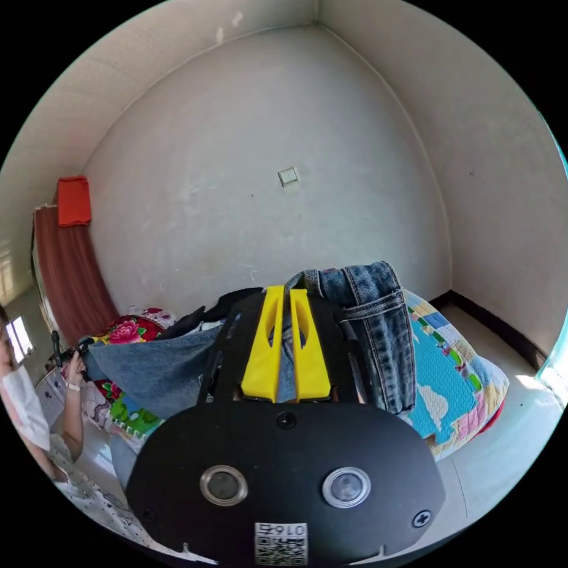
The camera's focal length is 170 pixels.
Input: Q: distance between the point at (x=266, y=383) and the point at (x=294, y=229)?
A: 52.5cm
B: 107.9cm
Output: B
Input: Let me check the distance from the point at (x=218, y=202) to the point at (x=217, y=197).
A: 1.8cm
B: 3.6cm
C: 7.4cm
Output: B
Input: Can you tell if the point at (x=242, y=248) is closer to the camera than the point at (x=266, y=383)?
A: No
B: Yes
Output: A
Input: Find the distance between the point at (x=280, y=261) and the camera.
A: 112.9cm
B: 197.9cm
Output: A
